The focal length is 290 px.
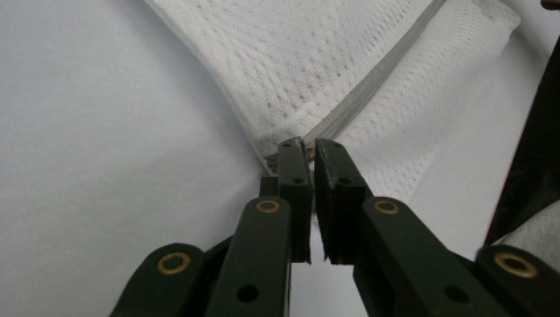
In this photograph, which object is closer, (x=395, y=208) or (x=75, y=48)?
(x=395, y=208)

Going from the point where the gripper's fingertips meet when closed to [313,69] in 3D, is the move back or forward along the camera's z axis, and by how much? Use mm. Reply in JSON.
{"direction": "forward", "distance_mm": 37}

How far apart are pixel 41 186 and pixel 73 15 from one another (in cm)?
6.1

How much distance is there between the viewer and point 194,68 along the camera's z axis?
0.383 feet

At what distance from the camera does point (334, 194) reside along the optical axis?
7.8 centimetres

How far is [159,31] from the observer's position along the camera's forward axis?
11.7 centimetres

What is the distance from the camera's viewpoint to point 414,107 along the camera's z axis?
18.1 cm

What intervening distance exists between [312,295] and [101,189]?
9.6 cm

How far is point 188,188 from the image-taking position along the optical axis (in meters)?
0.112

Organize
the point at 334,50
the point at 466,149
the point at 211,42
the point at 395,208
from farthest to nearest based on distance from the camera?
the point at 466,149, the point at 334,50, the point at 211,42, the point at 395,208

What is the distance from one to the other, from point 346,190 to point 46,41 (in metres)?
0.109

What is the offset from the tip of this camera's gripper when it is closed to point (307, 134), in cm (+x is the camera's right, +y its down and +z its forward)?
(0.2, -1.8, 1.9)

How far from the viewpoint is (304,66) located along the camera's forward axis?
0.146 meters

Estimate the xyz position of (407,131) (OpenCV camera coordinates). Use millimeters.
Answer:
(80, -16, 177)

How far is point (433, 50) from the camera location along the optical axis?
0.690ft

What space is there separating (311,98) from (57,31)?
0.103 metres

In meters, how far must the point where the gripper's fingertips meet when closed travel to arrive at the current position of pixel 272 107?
0.033

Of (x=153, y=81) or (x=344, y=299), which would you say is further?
(x=344, y=299)

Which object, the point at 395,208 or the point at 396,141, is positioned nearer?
the point at 395,208

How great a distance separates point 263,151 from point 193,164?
2.8cm

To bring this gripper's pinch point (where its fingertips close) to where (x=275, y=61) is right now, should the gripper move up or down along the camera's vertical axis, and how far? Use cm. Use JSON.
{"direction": "up", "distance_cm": 5.4}

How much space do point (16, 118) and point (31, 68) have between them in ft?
0.057

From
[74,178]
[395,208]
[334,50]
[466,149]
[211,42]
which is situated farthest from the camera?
[466,149]

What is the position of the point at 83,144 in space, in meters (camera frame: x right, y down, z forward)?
(-0.067, -0.005, 0.097)

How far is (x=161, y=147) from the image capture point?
11.0 centimetres

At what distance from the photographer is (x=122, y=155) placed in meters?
0.103

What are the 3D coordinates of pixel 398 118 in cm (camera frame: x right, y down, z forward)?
(7.2, -2.4, 17.2)
